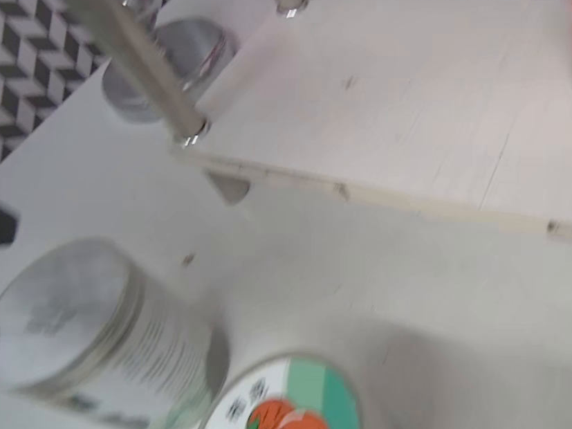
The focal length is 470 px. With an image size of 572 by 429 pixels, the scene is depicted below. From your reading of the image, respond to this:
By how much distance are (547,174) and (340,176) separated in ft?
0.424

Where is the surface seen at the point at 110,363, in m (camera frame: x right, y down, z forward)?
(-0.088, 0.076, 0.277)

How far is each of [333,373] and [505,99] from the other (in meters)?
0.205

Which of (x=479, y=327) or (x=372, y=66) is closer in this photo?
(x=479, y=327)

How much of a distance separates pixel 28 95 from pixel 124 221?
0.975 ft

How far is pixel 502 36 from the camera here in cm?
32.9

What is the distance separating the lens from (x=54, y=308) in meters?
0.281

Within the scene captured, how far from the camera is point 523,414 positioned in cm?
22.9

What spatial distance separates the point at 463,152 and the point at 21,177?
48.6cm

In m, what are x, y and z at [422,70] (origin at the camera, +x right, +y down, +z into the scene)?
(0.102, -0.099, 0.338)

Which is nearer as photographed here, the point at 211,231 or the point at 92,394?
the point at 92,394

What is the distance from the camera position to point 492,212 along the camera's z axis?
0.801 feet

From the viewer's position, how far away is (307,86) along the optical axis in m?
0.378

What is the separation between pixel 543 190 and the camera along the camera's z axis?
0.236 m

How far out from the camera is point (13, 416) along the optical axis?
388mm

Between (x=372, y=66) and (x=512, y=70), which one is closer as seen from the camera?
(x=512, y=70)

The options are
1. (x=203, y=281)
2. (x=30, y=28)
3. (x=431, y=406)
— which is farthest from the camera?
(x=30, y=28)

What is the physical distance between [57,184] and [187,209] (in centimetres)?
17.2

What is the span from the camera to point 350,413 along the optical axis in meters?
0.193

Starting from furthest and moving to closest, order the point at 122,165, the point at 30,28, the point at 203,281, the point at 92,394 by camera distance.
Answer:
the point at 30,28
the point at 122,165
the point at 203,281
the point at 92,394

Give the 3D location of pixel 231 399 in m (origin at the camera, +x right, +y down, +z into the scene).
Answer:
(-0.023, 0.080, 0.220)

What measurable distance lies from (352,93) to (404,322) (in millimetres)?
163

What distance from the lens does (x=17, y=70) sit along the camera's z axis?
2.232 feet
